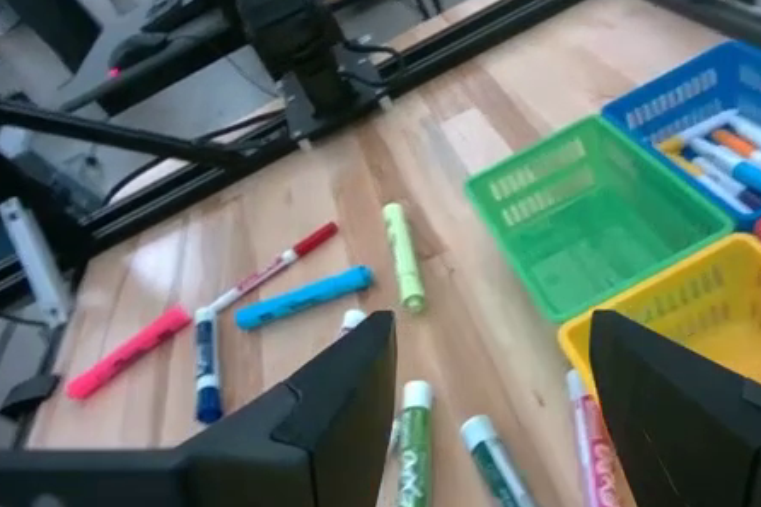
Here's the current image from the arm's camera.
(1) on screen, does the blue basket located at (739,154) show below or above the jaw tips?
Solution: The blue basket located at (739,154) appears above the jaw tips in the camera image.
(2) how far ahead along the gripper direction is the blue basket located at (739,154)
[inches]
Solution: 11.1in.
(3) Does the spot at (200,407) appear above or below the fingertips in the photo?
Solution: The spot at (200,407) appears below the fingertips in the photo.
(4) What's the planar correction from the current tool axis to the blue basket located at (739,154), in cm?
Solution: It's 19.6cm right and 2.7cm down in the gripper's frame.
